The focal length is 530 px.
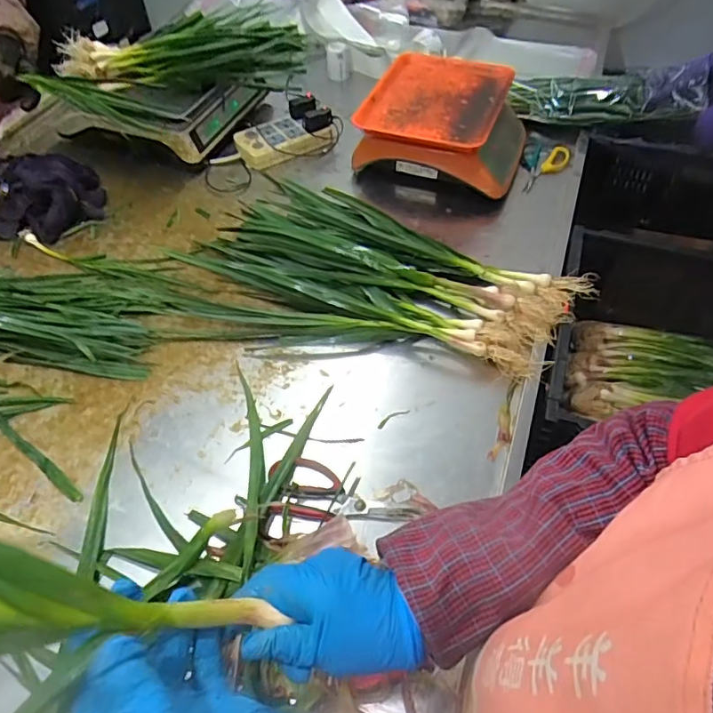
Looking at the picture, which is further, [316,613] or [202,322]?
[202,322]

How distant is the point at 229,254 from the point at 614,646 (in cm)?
80.7

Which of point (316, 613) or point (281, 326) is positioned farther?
point (281, 326)

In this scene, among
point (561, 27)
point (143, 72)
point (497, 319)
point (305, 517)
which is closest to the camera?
point (305, 517)

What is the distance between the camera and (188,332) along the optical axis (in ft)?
2.621

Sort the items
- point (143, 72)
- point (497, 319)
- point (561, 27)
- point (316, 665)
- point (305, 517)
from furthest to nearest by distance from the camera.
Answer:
point (561, 27)
point (143, 72)
point (497, 319)
point (305, 517)
point (316, 665)

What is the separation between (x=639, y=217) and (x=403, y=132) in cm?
82.8

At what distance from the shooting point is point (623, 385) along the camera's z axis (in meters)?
0.847

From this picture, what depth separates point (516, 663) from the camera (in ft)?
0.806

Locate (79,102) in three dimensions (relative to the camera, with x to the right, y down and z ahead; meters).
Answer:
(-0.457, -0.420, 0.920)

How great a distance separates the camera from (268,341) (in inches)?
30.75

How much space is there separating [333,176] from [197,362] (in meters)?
0.471

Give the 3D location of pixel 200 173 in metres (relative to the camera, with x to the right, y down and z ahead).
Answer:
(-0.296, -0.348, 1.043)

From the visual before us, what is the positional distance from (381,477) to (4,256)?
739mm

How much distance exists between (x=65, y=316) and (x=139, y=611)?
602mm

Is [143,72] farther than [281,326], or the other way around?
[143,72]

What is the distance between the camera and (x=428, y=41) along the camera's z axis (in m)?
1.228

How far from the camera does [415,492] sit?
624 mm

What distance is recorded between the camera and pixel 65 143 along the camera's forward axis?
109.4cm

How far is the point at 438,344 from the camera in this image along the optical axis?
2.557ft

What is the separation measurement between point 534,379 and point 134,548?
0.523m

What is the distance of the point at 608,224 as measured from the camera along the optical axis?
1.406 metres

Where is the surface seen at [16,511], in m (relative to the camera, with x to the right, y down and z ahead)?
(-0.400, 0.184, 0.641)
